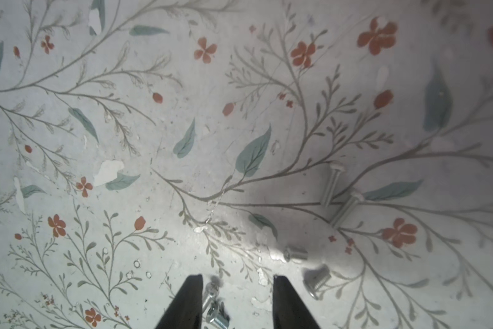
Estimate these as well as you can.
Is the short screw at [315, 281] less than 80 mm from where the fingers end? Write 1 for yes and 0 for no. 1
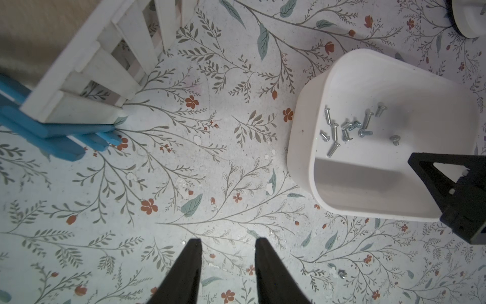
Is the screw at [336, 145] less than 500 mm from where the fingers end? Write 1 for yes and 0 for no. 1
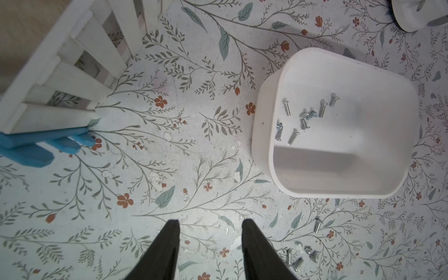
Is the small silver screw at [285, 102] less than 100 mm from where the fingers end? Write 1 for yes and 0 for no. 0
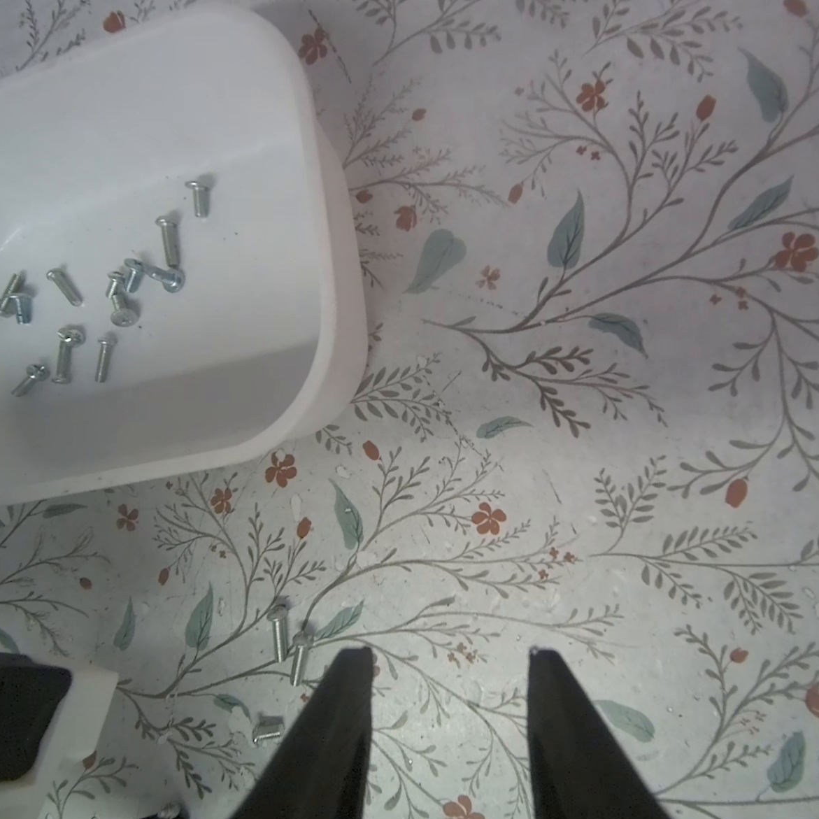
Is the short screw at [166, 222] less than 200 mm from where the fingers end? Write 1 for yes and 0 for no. 0
